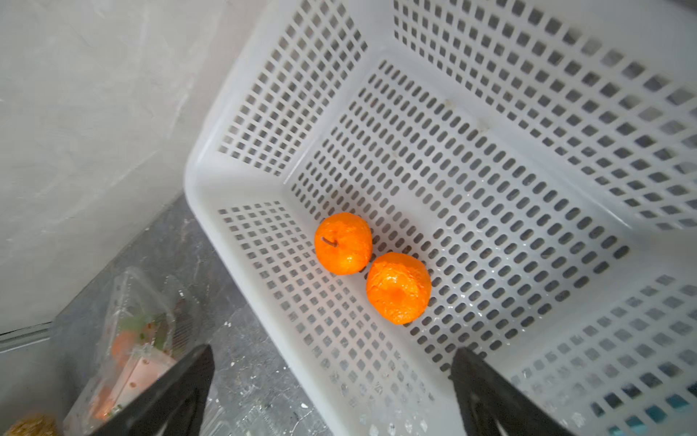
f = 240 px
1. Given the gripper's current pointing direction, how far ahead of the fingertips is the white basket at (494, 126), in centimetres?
16.3 cm
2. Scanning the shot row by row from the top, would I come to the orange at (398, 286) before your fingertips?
yes
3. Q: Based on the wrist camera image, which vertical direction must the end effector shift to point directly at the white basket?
up
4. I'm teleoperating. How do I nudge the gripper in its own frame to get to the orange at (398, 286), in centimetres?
5.1 cm right, 5.3 cm down, 9.9 cm forward
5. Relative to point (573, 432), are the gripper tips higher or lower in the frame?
higher
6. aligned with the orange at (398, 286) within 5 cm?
no
